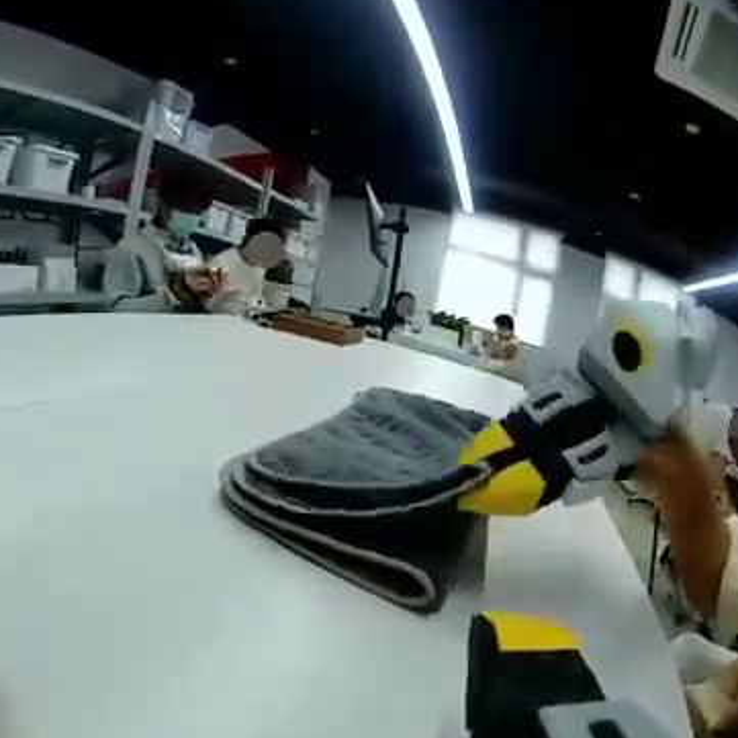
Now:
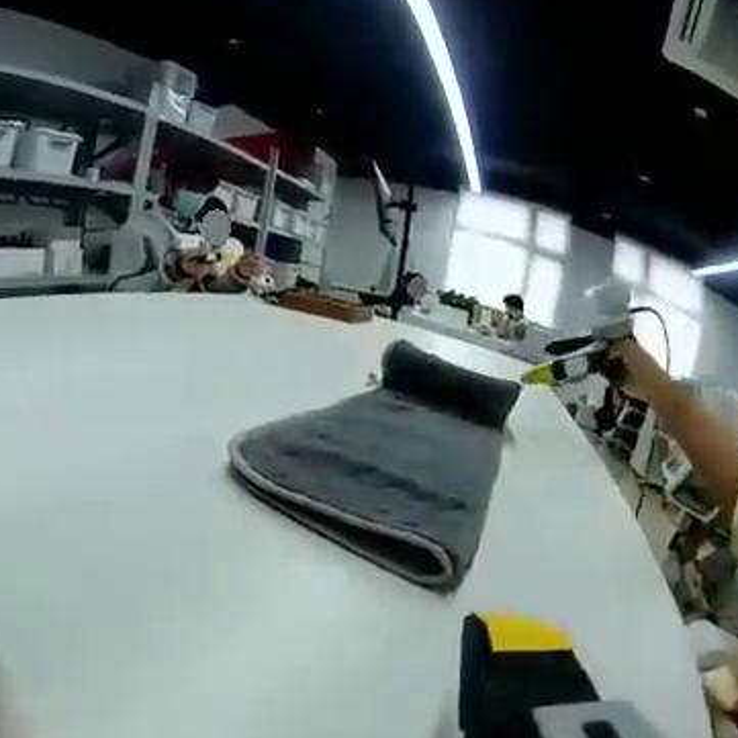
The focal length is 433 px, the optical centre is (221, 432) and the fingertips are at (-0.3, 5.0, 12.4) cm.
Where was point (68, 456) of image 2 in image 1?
[64, 478]
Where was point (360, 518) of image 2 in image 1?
[346, 542]
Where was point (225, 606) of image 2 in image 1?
[217, 625]
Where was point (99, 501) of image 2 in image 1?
[94, 523]
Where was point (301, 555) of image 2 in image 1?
[290, 577]
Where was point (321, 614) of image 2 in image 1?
[312, 635]
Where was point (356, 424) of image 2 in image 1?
[345, 448]
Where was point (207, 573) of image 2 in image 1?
[199, 594]
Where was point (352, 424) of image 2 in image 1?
[341, 448]
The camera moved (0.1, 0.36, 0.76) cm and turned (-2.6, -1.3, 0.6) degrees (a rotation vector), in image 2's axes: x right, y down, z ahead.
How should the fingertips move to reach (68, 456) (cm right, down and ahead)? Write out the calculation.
Match in image 1: (64, 478)
Lens distortion: small
Corrected for the turn = (64, 478) rotated by (2.6, 1.3, -0.6) degrees = (76, 459)
Parallax in x = 76 − 68 = 8 px, too small to triangulate
Estimated depth ≈ 25.6 cm
Right of the camera ≈ -9.5 cm
Down from the camera ≈ 1.5 cm
Offset = (right, down, depth) − fingertips = (-9.5, 1.5, 25.6) − (-0.3, 5.0, 12.4) = (-9.2, -3.5, 13.2) cm
Would closing now pinch that exact spot? no
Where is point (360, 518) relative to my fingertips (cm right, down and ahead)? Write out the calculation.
Match in image 1: (346, 542)
Lens distortion: small
Corrected for the turn = (346, 542) rotated by (2.6, 1.3, -0.6) degrees = (356, 521)
Parallax in x = 356 − 360 = -4 px, too small to triangulate
Estimated depth ≈ 21.0 cm
Right of the camera ≈ 7.1 cm
Down from the camera ≈ 4.4 cm
Offset = (right, down, depth) − fingertips = (7.1, 4.4, 21.0) − (-0.3, 5.0, 12.4) = (7.4, -0.6, 8.6) cm
Would closing now pinch that exact spot? no
